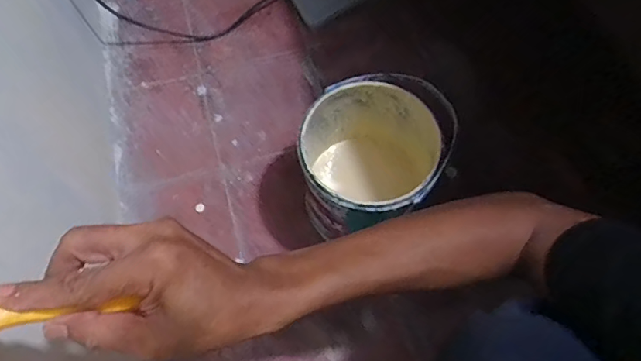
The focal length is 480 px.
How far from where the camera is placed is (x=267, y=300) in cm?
30.9

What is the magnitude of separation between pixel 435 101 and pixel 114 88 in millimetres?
569

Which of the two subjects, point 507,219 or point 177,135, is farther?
point 177,135

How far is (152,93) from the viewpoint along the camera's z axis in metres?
0.86

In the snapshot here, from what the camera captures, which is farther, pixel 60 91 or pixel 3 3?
pixel 60 91

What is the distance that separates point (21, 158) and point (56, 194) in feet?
0.19

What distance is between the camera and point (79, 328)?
0.27 m

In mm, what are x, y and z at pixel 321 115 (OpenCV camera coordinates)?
(2, -91, 673)

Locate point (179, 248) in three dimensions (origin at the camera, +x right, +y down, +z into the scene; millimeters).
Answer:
(-81, 39, 276)

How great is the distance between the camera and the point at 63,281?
26.5 centimetres

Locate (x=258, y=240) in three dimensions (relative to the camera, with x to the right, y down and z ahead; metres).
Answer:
(-0.097, 0.093, 0.745)

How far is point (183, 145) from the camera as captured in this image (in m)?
0.81

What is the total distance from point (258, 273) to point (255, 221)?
17.01 inches

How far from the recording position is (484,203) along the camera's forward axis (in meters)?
0.40

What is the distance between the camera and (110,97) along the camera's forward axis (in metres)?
0.84

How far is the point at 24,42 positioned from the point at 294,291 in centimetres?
50.4

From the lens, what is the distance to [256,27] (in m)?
0.90

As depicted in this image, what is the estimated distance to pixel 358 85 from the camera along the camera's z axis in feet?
2.09

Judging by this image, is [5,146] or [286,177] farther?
[286,177]

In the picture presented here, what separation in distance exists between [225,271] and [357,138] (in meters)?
0.50

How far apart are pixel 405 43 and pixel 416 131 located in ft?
1.13

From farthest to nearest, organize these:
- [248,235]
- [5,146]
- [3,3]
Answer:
[248,235]
[3,3]
[5,146]

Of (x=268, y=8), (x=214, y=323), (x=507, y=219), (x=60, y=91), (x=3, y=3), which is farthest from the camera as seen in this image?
(x=268, y=8)
